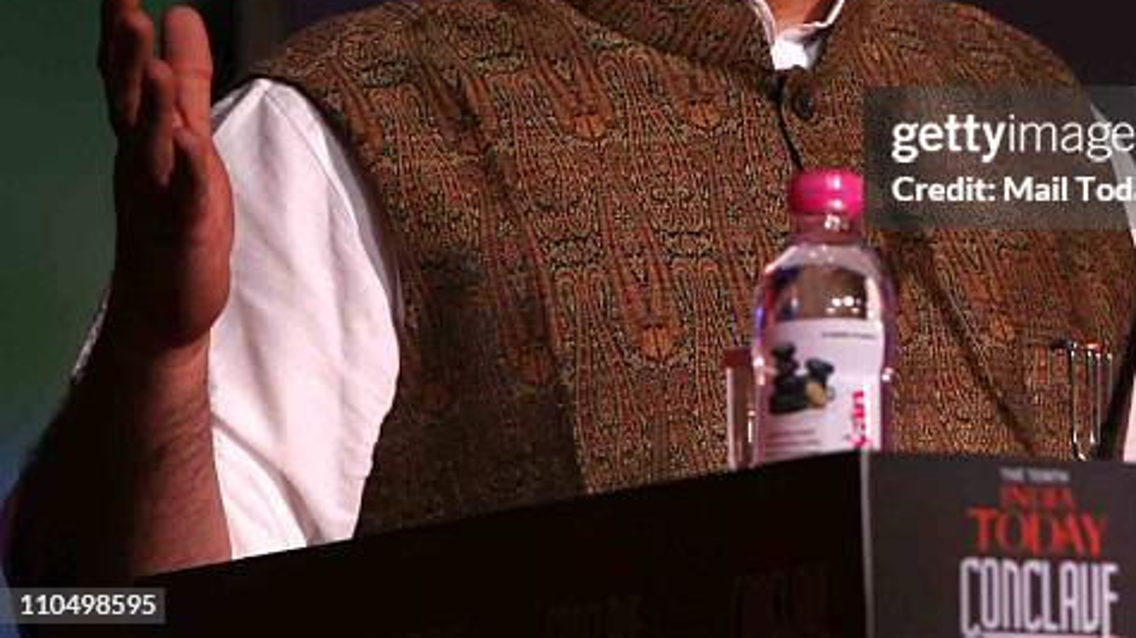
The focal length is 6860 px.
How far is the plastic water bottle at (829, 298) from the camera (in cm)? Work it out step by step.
Endpoints: (821, 169), (821, 455)
Real span ≈ 14.4 cm
Span in the image = 455 - 169 = 286 px
Distance = focal length × real span / span in the image = 6860 × 14.4 / 286 = 345.4 cm
